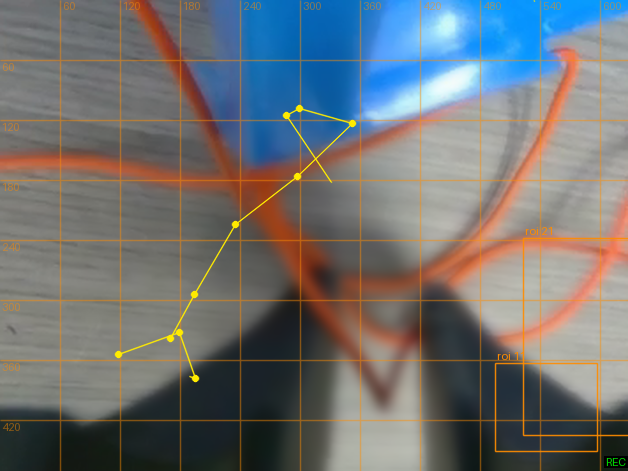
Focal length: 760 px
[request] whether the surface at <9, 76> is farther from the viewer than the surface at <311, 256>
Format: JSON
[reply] {"result": false}
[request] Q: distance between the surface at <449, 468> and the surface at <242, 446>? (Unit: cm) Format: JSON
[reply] {"result_cm": 3}
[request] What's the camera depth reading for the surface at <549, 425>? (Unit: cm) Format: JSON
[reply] {"result_cm": 8}
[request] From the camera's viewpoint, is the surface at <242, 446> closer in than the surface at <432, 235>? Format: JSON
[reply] {"result": true}
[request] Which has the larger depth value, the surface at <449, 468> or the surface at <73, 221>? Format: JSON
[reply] {"result": "surface at <73, 221>"}
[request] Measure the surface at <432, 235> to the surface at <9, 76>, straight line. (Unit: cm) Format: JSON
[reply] {"result_cm": 8}
